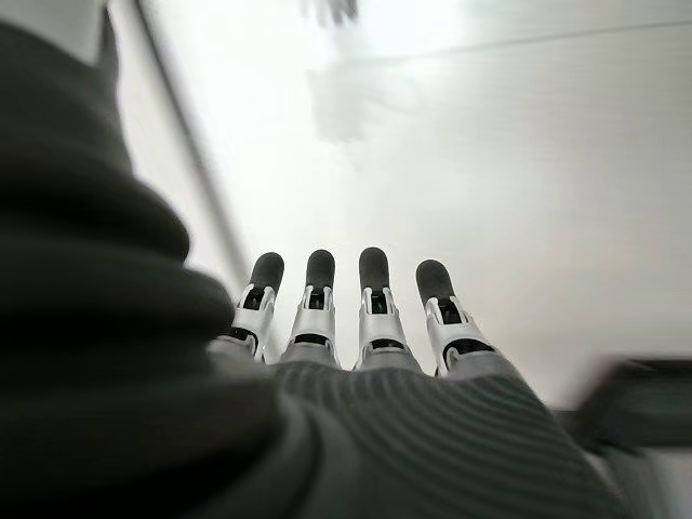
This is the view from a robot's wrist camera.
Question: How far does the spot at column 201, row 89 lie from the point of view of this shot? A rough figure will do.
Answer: 0.55 meters

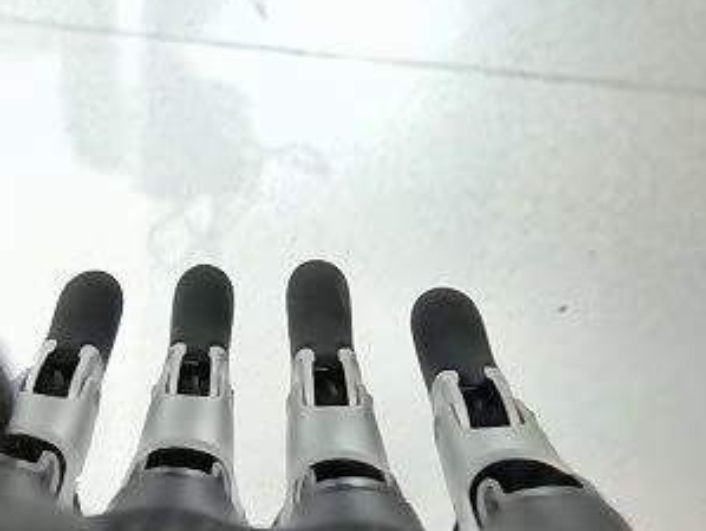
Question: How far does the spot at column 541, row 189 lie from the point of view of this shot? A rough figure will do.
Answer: 0.63 meters

